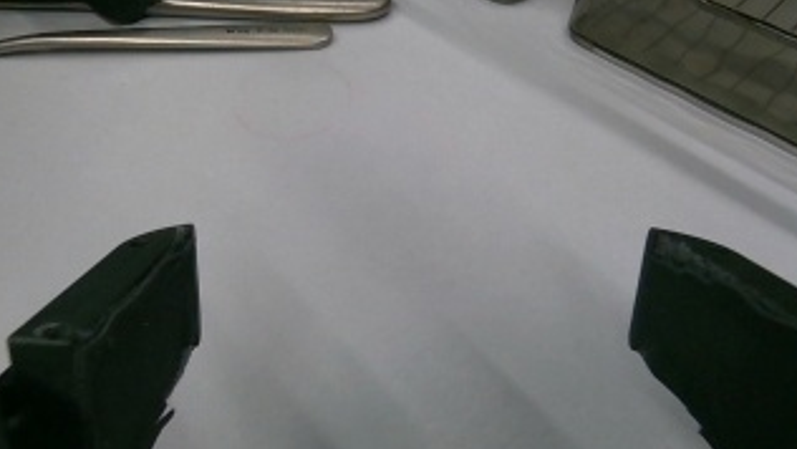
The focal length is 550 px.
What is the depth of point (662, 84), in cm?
18.1
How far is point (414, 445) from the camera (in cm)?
11.4
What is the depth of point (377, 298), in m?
0.136
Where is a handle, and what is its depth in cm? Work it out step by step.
Location: (339, 3)
Endpoints: (149, 11), (389, 2)
Size in pixels = √((389 − 149)² + (11 − 2)²) = 240 px
True size ≈ 9.1 cm
Distance = focal length × true size / size in pixels = 550 × 9.1 / 240 = 20.9 cm
